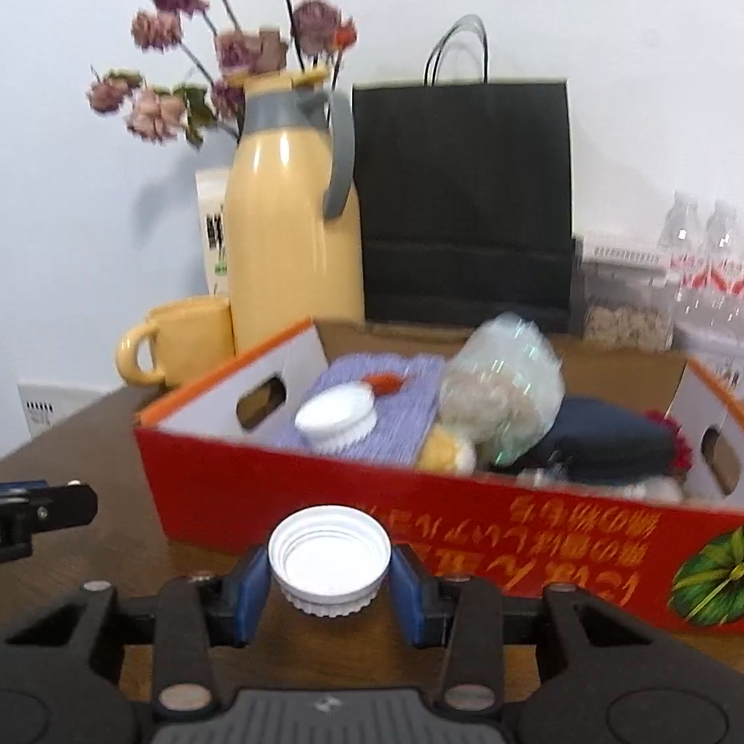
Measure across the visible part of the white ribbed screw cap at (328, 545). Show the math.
Real size ≈ 3.4 cm
Opposite edges: (323, 505), (339, 616)
Size in pixels = √((339 - 323)² + (616 - 505)²) = 112 px
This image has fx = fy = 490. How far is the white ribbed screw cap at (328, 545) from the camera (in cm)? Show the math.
Depth = focal length · real size / size in pixels = 490 · 3.4 / 112 = 14.9 cm
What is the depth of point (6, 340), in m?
1.04
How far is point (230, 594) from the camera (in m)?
0.10
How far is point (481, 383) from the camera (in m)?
0.22
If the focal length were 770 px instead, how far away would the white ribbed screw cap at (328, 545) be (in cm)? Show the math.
Depth = focal length · real size / size in pixels = 770 · 3.4 / 112 = 23.4 cm
